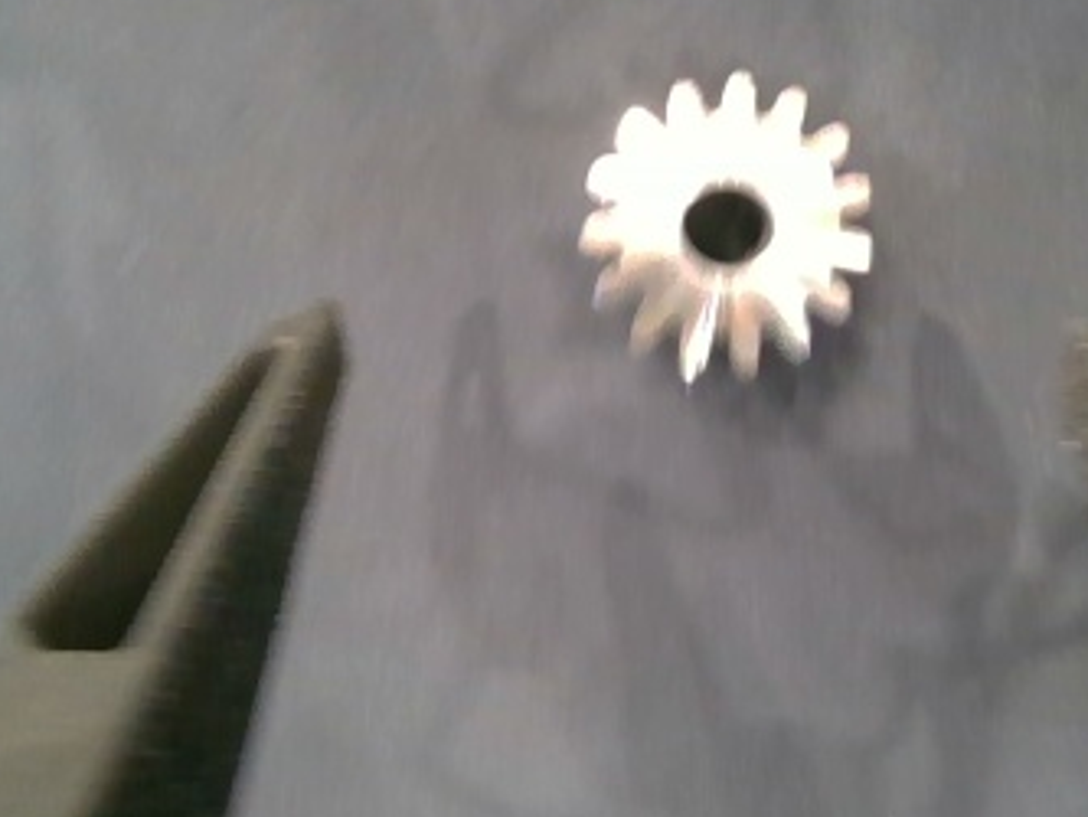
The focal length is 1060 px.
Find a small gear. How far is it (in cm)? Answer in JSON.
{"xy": [723, 233], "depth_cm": 18.9}
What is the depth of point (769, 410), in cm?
22.0
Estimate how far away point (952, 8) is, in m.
0.207
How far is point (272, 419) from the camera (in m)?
0.103
